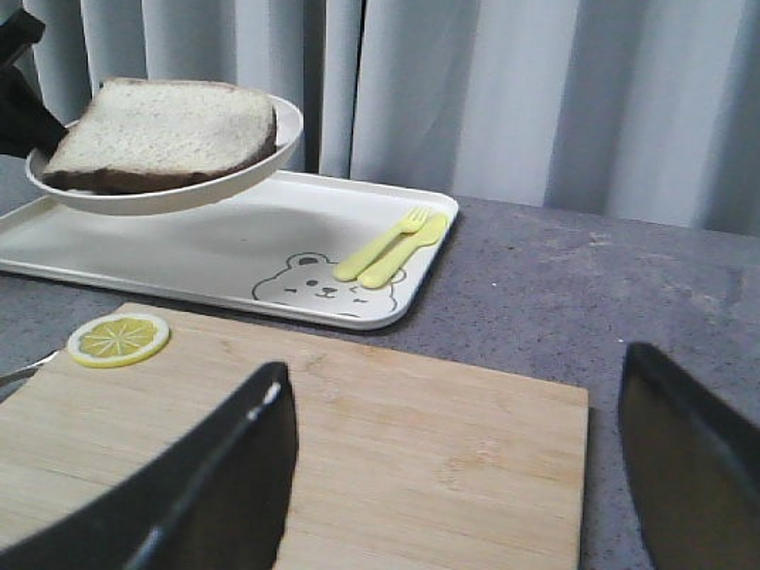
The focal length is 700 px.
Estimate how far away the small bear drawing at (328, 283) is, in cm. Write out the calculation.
True span ≈ 10.0 cm
Edge pixels: (275, 274), (392, 295)
Span in pixels = √((392 − 275)² + (295 − 274)²) = 119 px
Distance = focal length × true span ÷ span in pixels = 700 × 10.0 ÷ 119 = 58.8 cm
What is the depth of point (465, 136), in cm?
79.5
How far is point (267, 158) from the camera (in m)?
0.504
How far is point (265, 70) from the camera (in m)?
0.772
